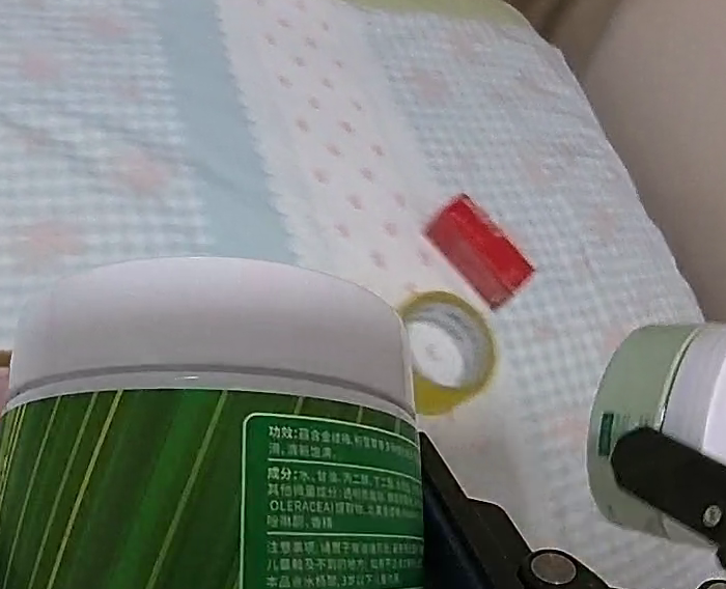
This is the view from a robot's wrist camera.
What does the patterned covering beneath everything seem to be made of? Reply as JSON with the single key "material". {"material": "fabric"}
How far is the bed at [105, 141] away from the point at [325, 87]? Best guess: 26.4 cm.
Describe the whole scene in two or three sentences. A large green jar with a white lid stands close to the camera, with a paler green and white jar at the right beside black gripper parts. Behind them, a red block-shaped object and a yellow-edged roll of tape lie on cloth with pale blue checks and pink patterns.
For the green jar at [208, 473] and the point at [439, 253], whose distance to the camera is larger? The more distant is the point at [439, 253].
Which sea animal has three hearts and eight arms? An octopus
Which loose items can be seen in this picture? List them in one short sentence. There are two jars, a roll of tape and a red block-shaped object.
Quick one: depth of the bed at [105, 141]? It's about 55.1 cm away.
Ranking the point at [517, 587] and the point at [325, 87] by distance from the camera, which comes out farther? The point at [325, 87].
